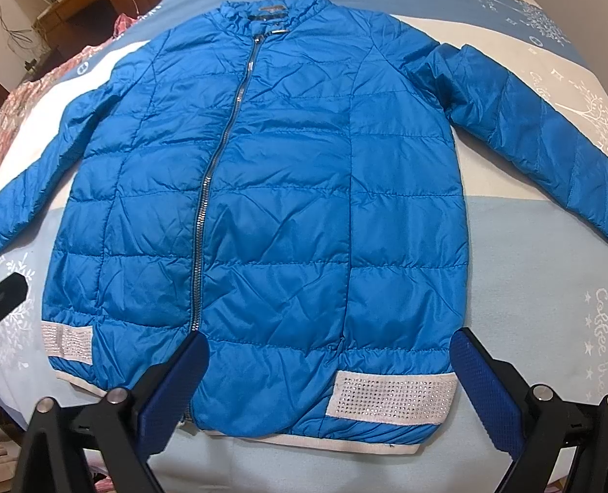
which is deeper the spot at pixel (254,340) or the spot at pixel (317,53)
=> spot at pixel (317,53)
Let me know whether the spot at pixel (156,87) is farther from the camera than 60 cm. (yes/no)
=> no
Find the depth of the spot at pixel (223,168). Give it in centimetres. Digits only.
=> 25.8
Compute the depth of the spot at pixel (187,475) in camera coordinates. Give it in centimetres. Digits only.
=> 20.1
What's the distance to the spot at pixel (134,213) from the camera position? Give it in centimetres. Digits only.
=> 25.8
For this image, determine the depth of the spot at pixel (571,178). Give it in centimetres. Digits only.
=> 23.1
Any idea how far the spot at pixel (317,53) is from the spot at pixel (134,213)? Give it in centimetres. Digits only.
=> 28.0
